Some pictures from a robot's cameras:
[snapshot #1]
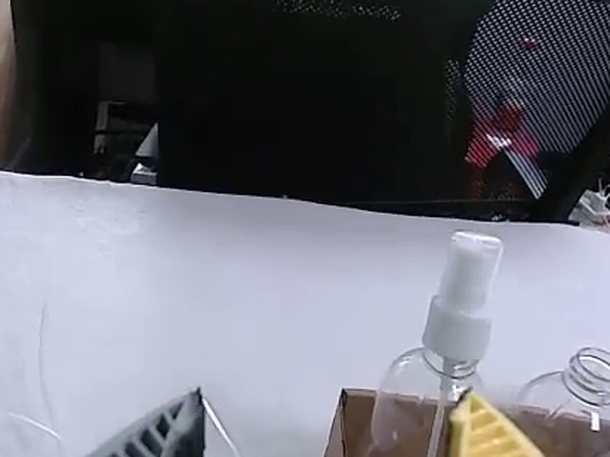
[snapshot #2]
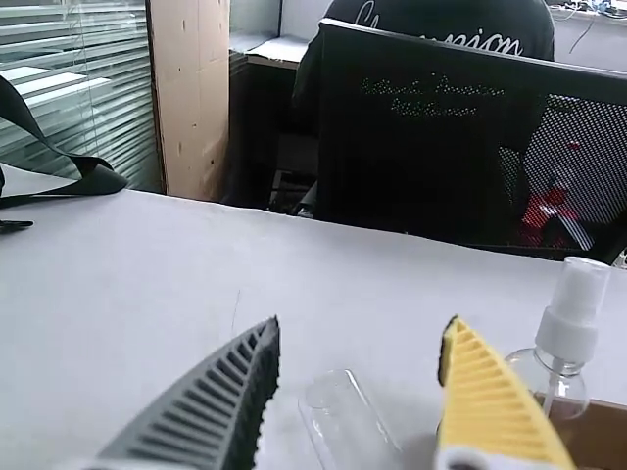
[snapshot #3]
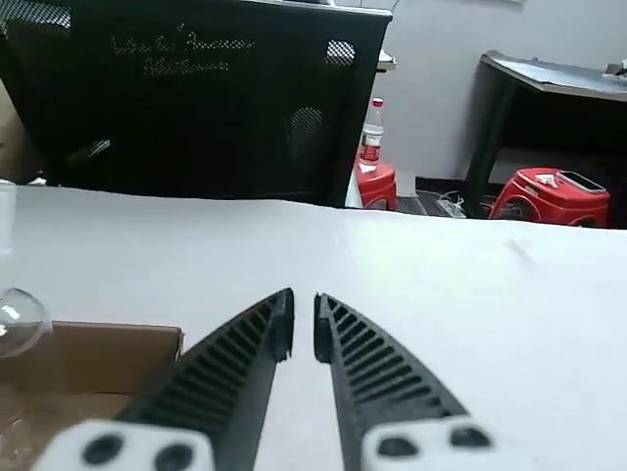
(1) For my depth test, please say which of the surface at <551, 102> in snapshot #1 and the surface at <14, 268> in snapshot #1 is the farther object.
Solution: The surface at <551, 102> in snapshot #1.
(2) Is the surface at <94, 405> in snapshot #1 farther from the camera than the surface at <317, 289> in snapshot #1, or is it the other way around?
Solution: The surface at <317, 289> in snapshot #1.
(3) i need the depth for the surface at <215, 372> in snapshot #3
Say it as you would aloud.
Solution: Ten centimetres.
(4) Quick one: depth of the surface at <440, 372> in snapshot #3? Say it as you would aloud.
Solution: Thirty-three centimetres.
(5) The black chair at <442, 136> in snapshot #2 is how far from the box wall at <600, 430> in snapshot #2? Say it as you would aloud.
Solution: Forty-four centimetres.
